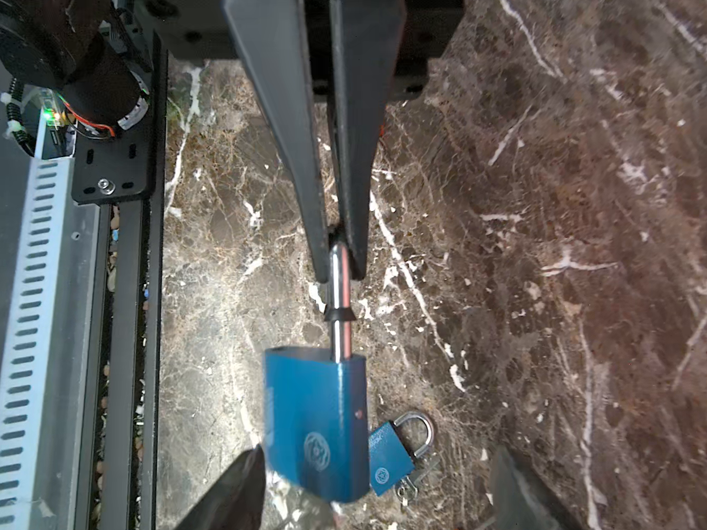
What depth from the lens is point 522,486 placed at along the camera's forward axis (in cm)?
7.6

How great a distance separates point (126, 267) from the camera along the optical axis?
33.8 centimetres

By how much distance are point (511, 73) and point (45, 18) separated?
1.324 feet

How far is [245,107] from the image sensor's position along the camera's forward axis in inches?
15.03

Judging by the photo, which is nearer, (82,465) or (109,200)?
(82,465)

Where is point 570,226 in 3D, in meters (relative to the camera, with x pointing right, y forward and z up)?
(0.207, 0.326, 0.034)

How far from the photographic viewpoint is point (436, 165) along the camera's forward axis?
351mm

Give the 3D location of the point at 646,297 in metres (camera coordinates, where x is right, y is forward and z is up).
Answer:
(0.264, 0.303, -0.028)

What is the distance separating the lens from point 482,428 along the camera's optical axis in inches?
11.11

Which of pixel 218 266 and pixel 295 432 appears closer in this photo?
pixel 295 432

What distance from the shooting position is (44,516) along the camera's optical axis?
28.0 cm

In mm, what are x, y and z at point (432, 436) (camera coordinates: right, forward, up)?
(62, 275, -125)

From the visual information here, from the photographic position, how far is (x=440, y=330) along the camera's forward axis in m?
0.306

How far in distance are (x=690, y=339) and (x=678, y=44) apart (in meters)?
0.315

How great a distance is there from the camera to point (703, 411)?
0.275 m

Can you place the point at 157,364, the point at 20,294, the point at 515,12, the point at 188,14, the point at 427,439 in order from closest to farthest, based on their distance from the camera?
the point at 188,14, the point at 427,439, the point at 157,364, the point at 20,294, the point at 515,12

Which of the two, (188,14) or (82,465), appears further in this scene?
(82,465)

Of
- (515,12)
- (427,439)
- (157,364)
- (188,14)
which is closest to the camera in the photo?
(188,14)

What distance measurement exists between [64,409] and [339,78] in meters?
0.342

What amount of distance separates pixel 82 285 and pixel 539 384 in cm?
40.5

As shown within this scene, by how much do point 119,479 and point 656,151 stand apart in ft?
1.837

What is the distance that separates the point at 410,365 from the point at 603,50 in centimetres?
39.2

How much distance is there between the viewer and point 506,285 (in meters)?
0.313
